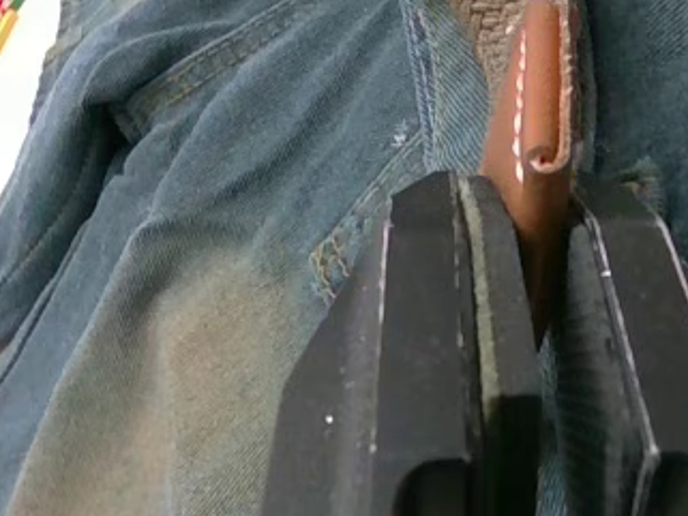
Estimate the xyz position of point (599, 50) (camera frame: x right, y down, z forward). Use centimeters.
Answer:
(4.2, -3.5, 13.3)

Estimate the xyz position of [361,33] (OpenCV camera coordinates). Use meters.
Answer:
(0.004, -0.060, 0.220)

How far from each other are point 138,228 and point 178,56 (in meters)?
0.061

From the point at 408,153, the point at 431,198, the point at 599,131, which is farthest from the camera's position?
the point at 408,153

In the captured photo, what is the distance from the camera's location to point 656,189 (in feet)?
0.351

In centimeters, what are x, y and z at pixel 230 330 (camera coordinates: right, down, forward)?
(-2.8, 1.7, 21.5)

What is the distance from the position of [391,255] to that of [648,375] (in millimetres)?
23

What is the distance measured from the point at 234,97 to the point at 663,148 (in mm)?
161

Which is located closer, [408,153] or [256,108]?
[408,153]

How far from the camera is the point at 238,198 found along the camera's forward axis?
0.769 feet

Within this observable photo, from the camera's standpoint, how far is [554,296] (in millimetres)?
83

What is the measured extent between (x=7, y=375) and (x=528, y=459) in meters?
0.304

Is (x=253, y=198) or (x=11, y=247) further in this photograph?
(x=11, y=247)

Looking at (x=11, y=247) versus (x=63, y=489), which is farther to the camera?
(x=11, y=247)

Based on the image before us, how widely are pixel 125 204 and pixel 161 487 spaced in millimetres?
103

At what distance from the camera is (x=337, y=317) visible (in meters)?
0.071

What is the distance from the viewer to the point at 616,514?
0.063 metres

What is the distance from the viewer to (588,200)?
0.261 ft

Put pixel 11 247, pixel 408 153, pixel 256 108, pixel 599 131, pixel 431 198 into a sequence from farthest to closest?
pixel 11 247, pixel 256 108, pixel 408 153, pixel 599 131, pixel 431 198

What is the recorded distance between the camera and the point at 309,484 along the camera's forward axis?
2.36 inches

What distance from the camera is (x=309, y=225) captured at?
8.17 inches

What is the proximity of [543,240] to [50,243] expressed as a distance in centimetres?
27.6

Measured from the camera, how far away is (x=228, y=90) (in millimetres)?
253
